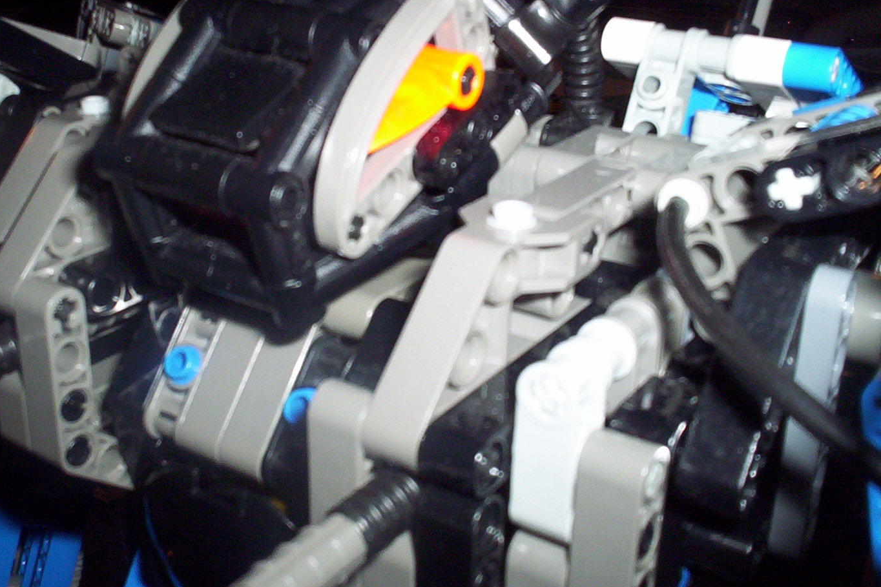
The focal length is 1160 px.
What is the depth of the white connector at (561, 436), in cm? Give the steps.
Endpoints: (598, 317), (520, 526)
Real size ≈ 2.7 cm
Size in pixels = √((598 − 520)² + (526 − 317)²) = 223 px
Depth = focal length × real size / size in pixels = 1160 × 2.7 / 223 = 14.0 cm
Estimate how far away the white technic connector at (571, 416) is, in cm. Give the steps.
Endpoints: (597, 317), (521, 526)
Real size ≈ 2.7 cm
Size in pixels = √((597 − 521)² + (526 − 317)²) = 222 px
Depth = focal length × real size / size in pixels = 1160 × 2.7 / 222 = 14.1 cm
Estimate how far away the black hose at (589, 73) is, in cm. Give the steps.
Endpoints: (589, 23), (601, 124)
Real size ≈ 1.9 cm
Size in pixels = √((601 − 589)² + (124 − 23)²) = 102 px
Depth = focal length × real size / size in pixels = 1160 × 1.9 / 102 = 21.6 cm
